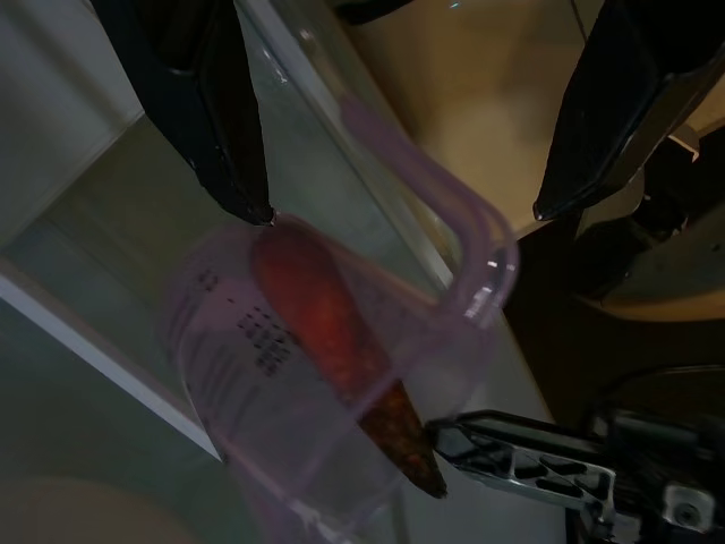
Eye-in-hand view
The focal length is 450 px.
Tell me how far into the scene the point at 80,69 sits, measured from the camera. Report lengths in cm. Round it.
About 30cm.

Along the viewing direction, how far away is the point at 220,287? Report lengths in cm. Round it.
About 15cm.

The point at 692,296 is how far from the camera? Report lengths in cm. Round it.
About 34cm.

